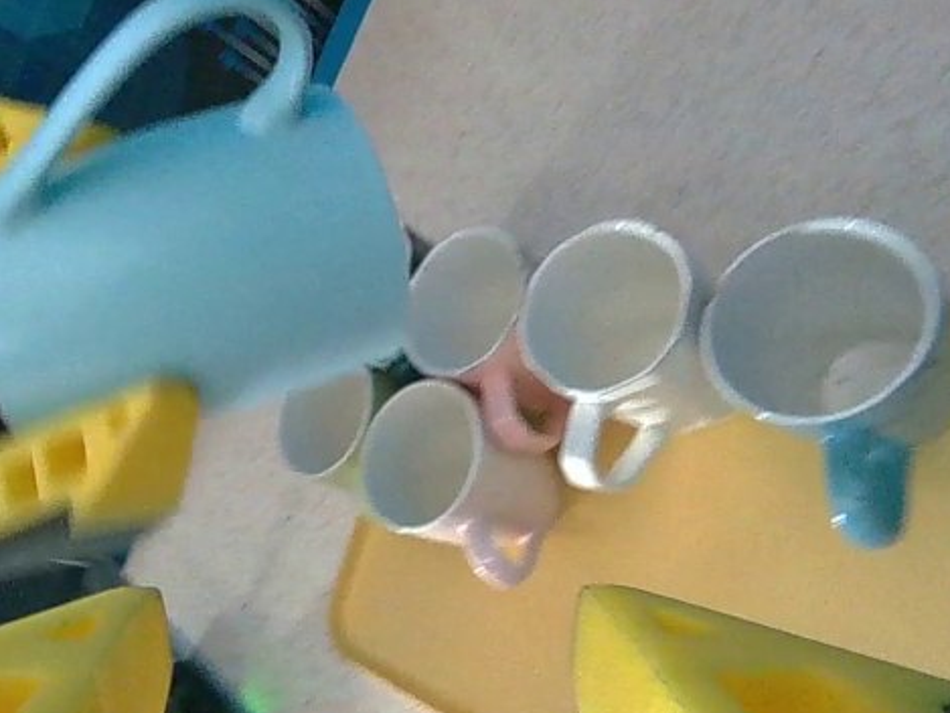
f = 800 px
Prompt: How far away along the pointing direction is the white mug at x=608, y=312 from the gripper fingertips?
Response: Still 11.1 inches.

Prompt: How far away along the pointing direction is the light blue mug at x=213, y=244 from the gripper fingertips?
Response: Still 4.2 inches.

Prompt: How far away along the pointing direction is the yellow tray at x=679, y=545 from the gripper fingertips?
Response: Still 9.7 inches.

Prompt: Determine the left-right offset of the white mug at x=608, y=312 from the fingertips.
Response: That's 4.7 inches right.

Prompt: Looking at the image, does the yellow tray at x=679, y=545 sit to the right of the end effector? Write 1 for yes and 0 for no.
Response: 1

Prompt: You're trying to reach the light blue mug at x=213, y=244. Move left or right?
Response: That's left.

